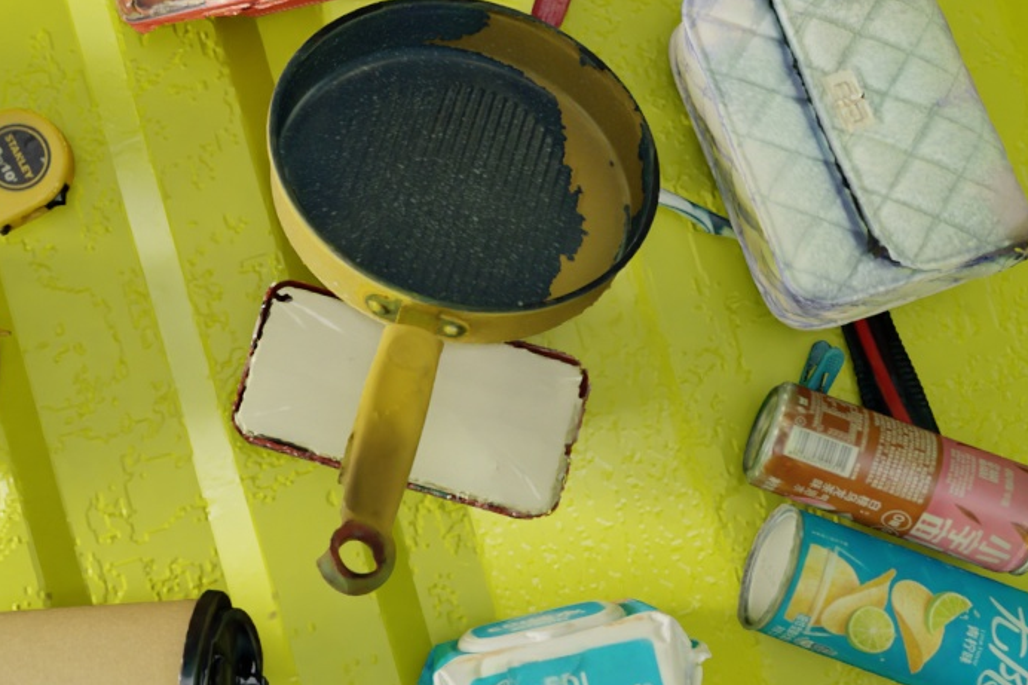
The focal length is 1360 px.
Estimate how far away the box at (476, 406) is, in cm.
68.2
